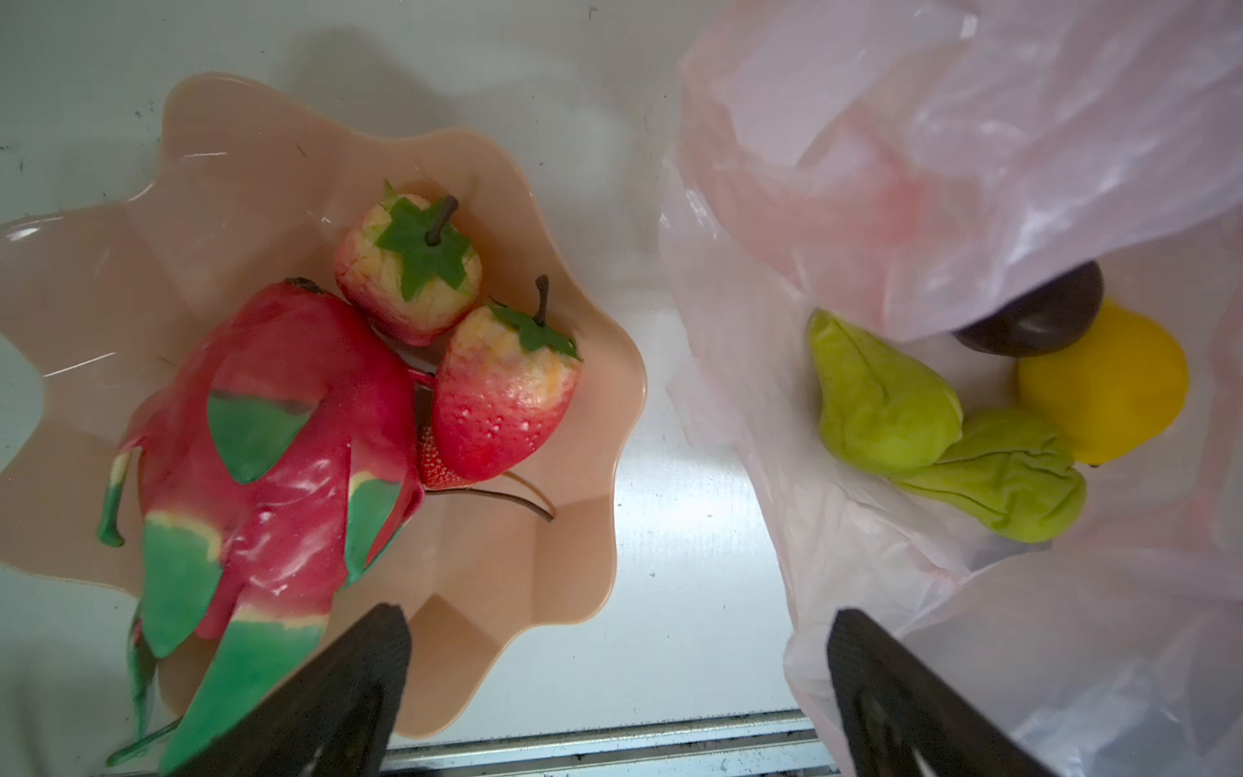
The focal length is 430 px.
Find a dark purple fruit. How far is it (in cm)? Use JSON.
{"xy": [1046, 319], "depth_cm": 21.2}
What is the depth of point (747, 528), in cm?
26.9
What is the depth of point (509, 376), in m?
0.16
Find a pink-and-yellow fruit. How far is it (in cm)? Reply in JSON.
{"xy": [408, 263], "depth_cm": 15.8}
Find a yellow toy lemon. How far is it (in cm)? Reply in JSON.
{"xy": [1107, 390], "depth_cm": 22.7}
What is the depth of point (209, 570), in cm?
13.6
